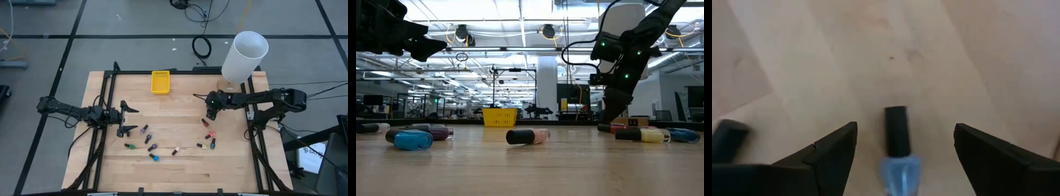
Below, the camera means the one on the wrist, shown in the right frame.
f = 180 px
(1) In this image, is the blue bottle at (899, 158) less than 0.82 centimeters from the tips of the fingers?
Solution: no
